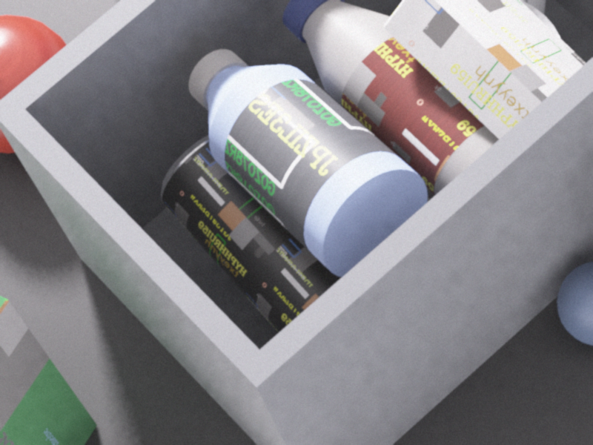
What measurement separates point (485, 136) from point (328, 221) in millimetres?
91

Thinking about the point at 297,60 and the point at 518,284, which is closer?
the point at 518,284

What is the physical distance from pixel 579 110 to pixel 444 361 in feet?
0.529

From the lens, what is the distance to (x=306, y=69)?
48.55 inches

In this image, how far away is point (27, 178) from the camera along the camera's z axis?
125.6cm

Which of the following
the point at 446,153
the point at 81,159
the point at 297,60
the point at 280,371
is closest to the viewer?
the point at 280,371

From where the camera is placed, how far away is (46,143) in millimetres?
1064

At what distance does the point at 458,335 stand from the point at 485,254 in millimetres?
62

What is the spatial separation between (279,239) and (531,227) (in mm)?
123

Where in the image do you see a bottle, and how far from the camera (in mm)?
(388,90), 1081 mm

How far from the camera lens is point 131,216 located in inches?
47.64

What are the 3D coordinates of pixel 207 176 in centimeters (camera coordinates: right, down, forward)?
(-4.4, -2.3, 112.0)

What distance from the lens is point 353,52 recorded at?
1092mm

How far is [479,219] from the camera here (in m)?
1.036

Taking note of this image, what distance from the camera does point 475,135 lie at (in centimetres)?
106.3

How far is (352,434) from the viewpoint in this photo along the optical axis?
3.626 ft

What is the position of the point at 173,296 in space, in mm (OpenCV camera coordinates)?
(-56, 33, 1018)
